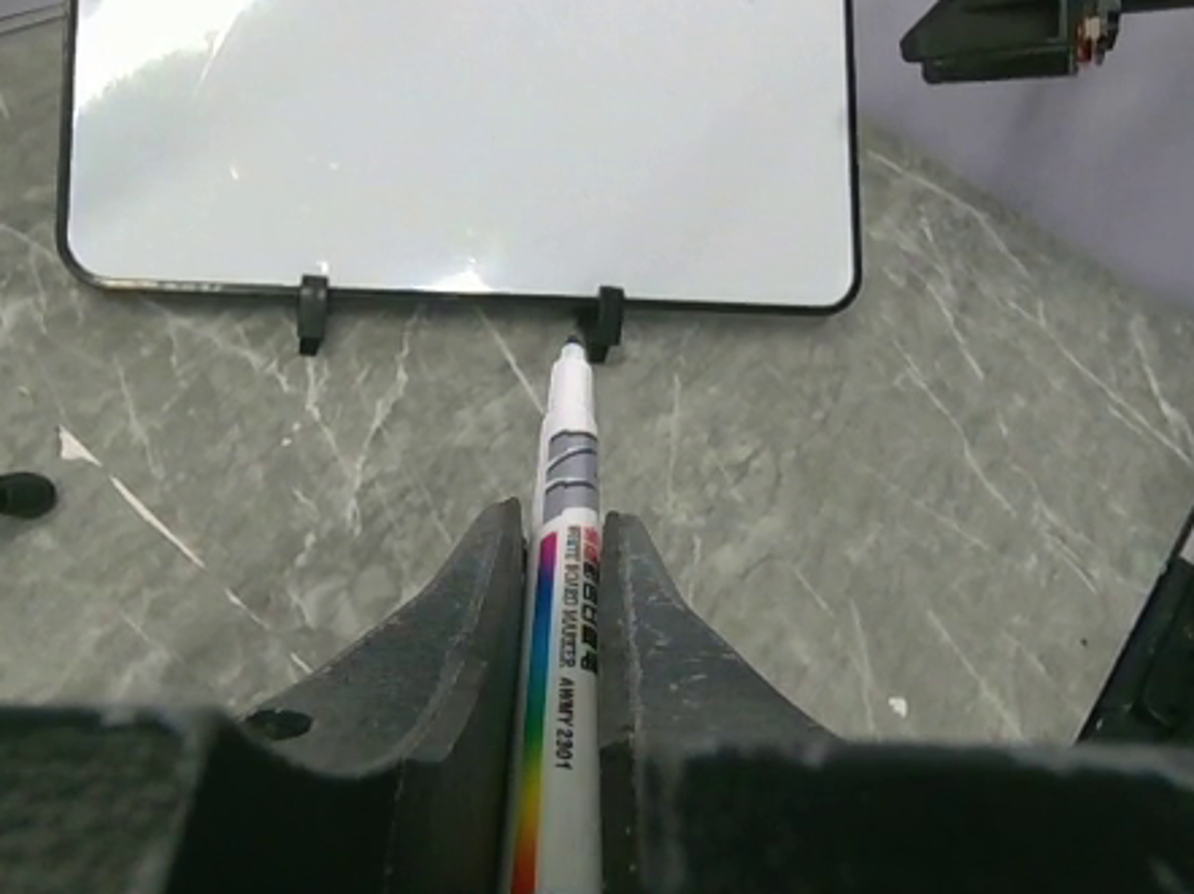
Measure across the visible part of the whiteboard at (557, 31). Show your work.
Actual size ≈ 41.2 cm
Opposite edges: (72, 15), (850, 41)
Size in pixels = √((850 − 72)² + (41 − 15)²) = 778 px
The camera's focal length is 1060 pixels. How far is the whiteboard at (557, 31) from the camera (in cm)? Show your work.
Depth = focal length × actual size / size in pixels = 1060 × 41.2 / 778 = 56.1 cm
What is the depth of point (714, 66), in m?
0.59
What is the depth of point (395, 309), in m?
0.56
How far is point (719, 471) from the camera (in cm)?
54.2
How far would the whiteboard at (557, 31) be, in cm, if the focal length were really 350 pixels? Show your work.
Depth = focal length × actual size / size in pixels = 350 × 41.2 / 778 = 18.5 cm
